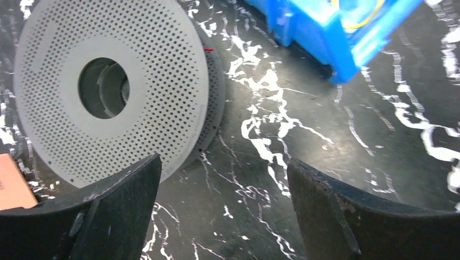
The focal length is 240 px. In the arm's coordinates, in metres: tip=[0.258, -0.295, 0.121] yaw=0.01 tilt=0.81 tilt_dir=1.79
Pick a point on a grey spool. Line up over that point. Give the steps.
Grey spool: at (93, 135)
Where the gripper would land: (244, 140)
Error right in the image ≈ -0.131 m
Error up in the image ≈ 0.009 m
Image right, in the arm's axes = (cos(yaw), sin(yaw)) = (cos(0.01), sin(0.01)) = (1.000, 0.010)
Image up, in the arm's axes = (-sin(yaw), cos(yaw)) = (-0.010, 1.000)
Move = error right × image right + error up × image up = -0.131 × (1.000, 0.010) + 0.009 × (-0.010, 1.000) = (-0.131, 0.008) m
Goal = tip + move = (0.258, -0.295) + (-0.131, 0.008) = (0.127, -0.287) m
Distance to move = √((-0.131)² + 0.008²) = 0.131 m
Lined up before the move (within 0.02 m)? 0.131 ≥ 0.02, so no
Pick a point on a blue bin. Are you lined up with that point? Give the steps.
Blue bin: at (304, 21)
Where the gripper would land: (244, 140)
Error right in the image ≈ 0.048 m
Error up in the image ≈ 0.084 m
Image right, in the arm's axes = (cos(yaw), sin(yaw)) = (cos(0.01), sin(0.01)) = (1.000, 0.010)
Image up, in the arm's axes = (-sin(yaw), cos(yaw)) = (-0.010, 1.000)
Move = error right × image right + error up × image up = 0.048 × (1.000, 0.010) + 0.084 × (-0.010, 1.000) = (0.047, 0.084) m
Goal = tip + move = (0.258, -0.295) + (0.047, 0.084) = (0.305, -0.211) m
Distance to move = √(0.047² + 0.084²) = 0.096 m
Lined up (within 0.02 m)? 0.096 ≥ 0.02, so no
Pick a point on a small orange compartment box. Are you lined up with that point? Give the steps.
Small orange compartment box: at (16, 195)
Where the gripper would land: (244, 140)
Error right in the image ≈ -0.294 m
Error up in the image ≈ -0.077 m
Image right, in the arm's axes = (cos(yaw), sin(yaw)) = (cos(0.01), sin(0.01)) = (1.000, 0.010)
Image up, in the arm's axes = (-sin(yaw), cos(yaw)) = (-0.010, 1.000)
Move = error right × image right + error up × image up = -0.294 × (1.000, 0.010) + (-0.077) × (-0.010, 1.000) = (-0.293, -0.080) m
Goal = tip + move = (0.258, -0.295) + (-0.293, -0.080) = (-0.035, -0.375) m
Distance to move = √((-0.293)² + (-0.080)²) = 0.304 m
Lined up (within 0.02 m)? 0.304 ≥ 0.02, so no
